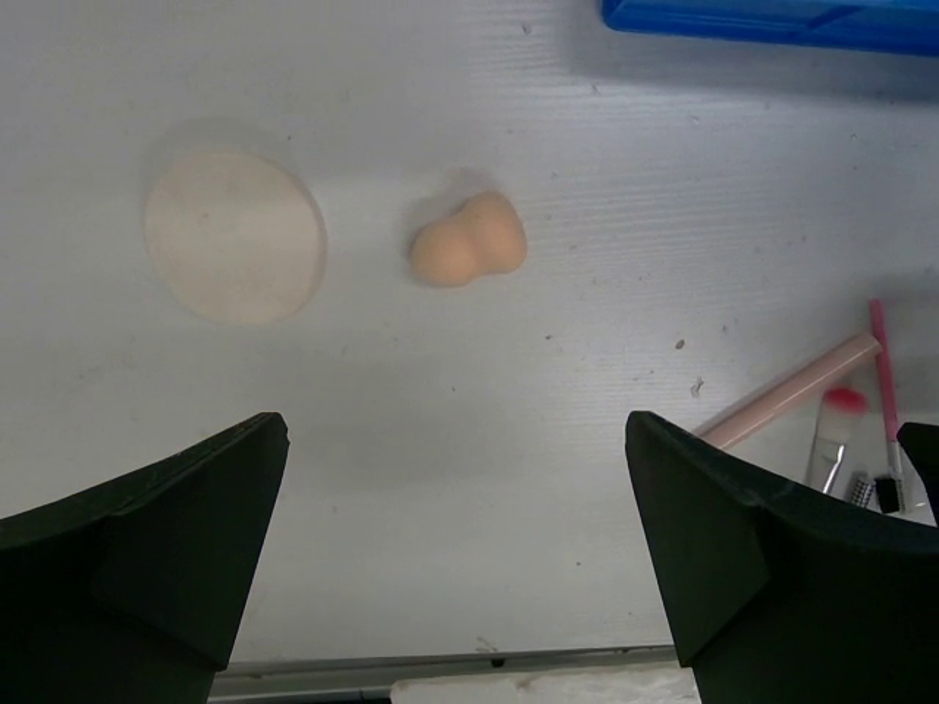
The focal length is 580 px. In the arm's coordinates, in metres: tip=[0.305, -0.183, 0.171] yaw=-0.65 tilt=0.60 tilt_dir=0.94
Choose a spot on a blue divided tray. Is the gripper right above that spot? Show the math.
Blue divided tray: pixel (875, 25)
Where the gripper would land: (466, 306)
Offset right in the image: about 0.156 m
Offset up in the image: about 0.119 m
Image right, in the arm's axes = (cos(yaw), sin(yaw)) = (cos(-0.65), sin(-0.65)) = (0.796, -0.605)
Image up, in the arm's axes = (-sin(yaw), cos(yaw)) = (0.605, 0.796)
Move = offset right * image right + offset up * image up = 0.156 * (0.796, -0.605) + 0.119 * (0.605, 0.796) = (0.196, 0.000) m
Goal = tip + move = (0.305, -0.183) + (0.196, 0.000) = (0.501, -0.183) m
Distance to move = sqrt(0.196^2 + 0.000^2) = 0.196 m
Lined up (within 0.02 m)? 0.196 >= 0.02, so no
